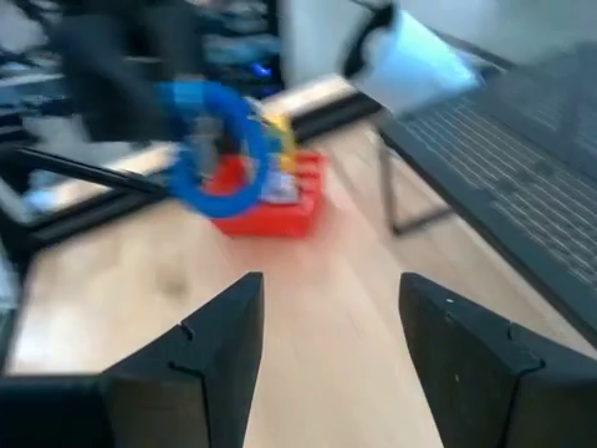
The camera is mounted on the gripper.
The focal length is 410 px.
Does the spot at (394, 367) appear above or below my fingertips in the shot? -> below
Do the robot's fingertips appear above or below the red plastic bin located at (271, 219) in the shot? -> below
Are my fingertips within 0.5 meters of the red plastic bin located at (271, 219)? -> yes
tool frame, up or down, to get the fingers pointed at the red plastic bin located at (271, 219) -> down
